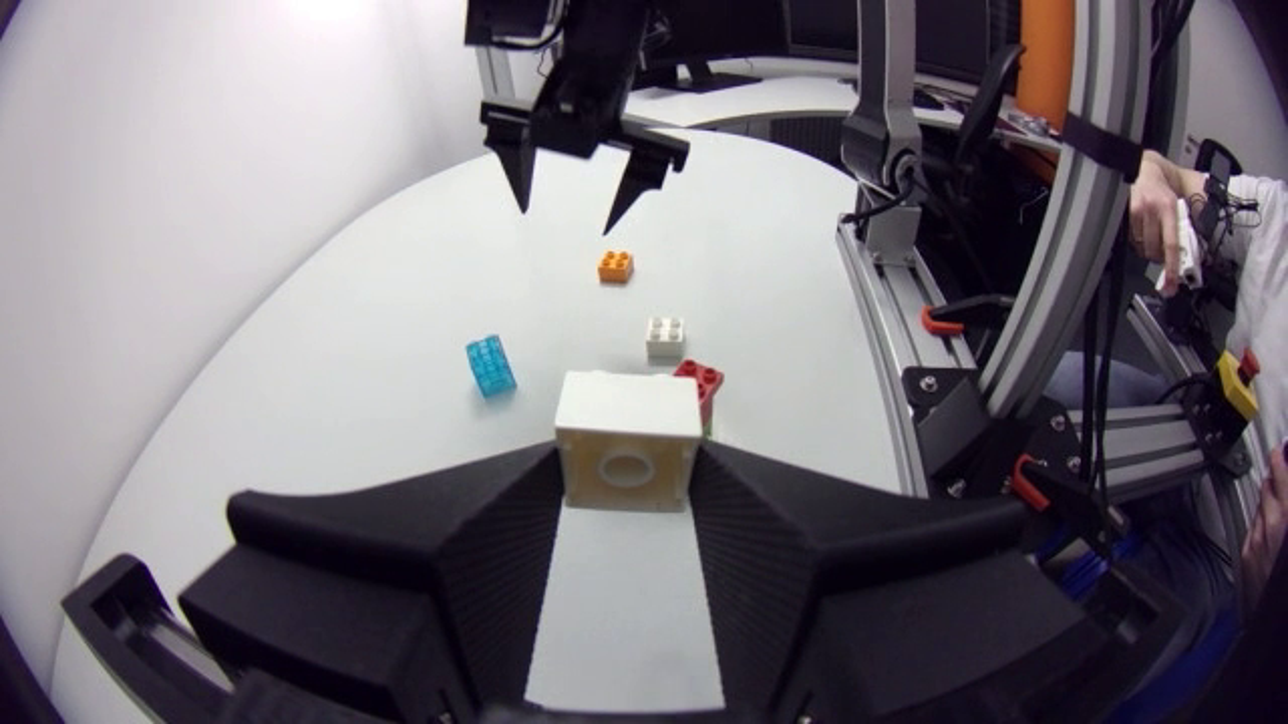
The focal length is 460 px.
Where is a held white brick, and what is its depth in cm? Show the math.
Position in the image: (628, 441)
Edges: (557, 438), (697, 445)
Size in the image = sqrt((697 - 557)^2 + (445 - 438)^2) = 140 px
Physical size ≈ 3.0 cm
Distance = focal length * physical size / size in the image = 460 * 3.0 / 140 = 9.9 cm
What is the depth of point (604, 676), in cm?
20.4
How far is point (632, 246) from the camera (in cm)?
56.3
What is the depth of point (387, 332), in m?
0.484
